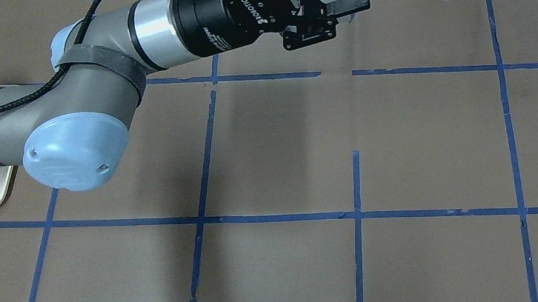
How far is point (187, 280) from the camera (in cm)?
76.1
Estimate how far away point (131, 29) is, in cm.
50.6
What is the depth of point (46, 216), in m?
0.807
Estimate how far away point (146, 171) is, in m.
0.833
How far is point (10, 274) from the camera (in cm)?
77.5
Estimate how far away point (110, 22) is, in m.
0.518
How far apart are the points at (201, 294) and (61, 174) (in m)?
0.376
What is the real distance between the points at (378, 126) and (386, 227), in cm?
15.9
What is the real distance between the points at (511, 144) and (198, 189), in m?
0.498
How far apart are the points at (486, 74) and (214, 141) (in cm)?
46.4
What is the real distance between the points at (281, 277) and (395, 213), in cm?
19.1
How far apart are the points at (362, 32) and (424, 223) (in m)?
0.340
